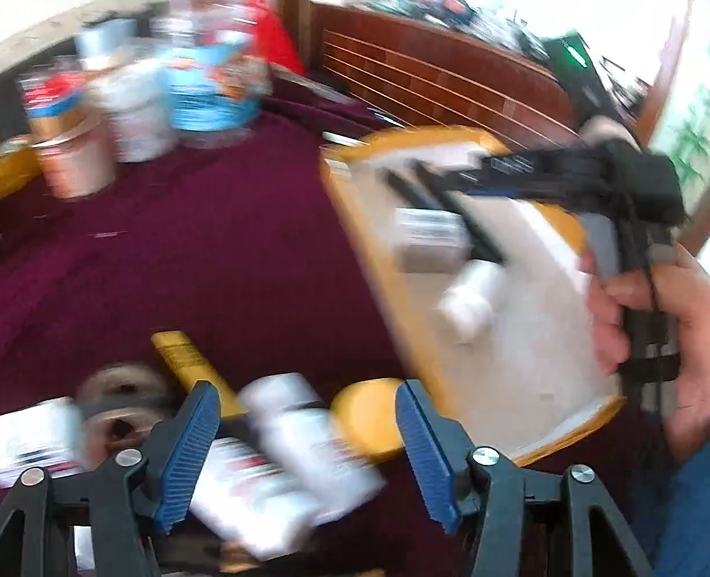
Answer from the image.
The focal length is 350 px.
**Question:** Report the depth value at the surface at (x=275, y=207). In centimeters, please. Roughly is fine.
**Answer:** Its depth is about 31 centimeters.

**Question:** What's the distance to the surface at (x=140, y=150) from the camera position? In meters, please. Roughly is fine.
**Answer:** The camera is 0.33 meters from the surface at (x=140, y=150).

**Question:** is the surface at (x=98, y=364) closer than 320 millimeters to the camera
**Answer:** Yep.

